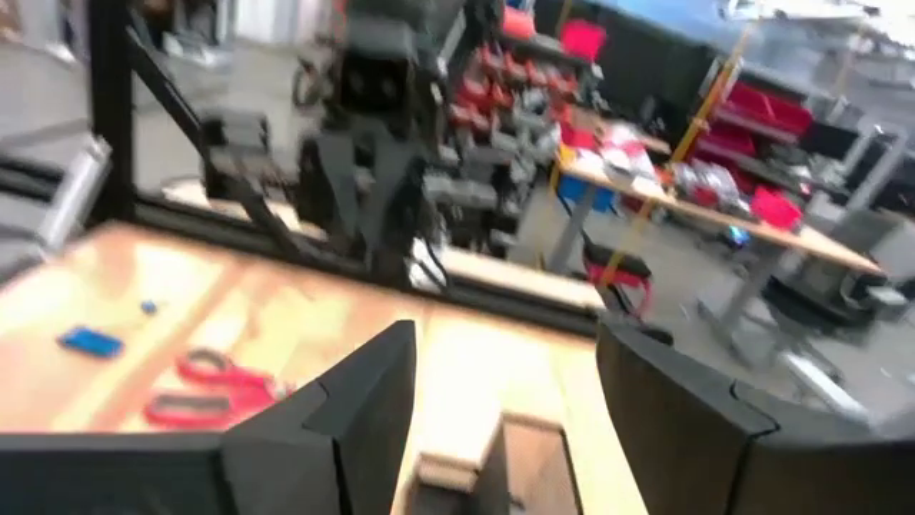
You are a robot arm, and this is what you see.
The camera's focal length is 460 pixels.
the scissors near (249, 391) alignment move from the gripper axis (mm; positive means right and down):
-204, 205
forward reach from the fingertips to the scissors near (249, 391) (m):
0.26
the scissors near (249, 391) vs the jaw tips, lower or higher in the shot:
lower
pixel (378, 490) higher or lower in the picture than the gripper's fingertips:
lower
